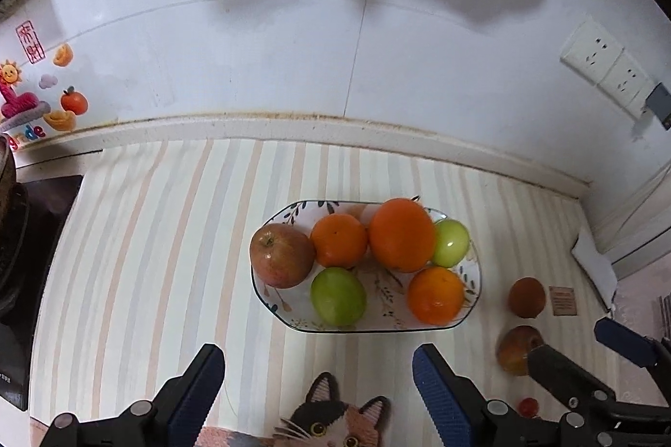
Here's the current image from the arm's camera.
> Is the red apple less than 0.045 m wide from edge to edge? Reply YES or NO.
NO.
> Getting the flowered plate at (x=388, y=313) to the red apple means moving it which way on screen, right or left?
Left.
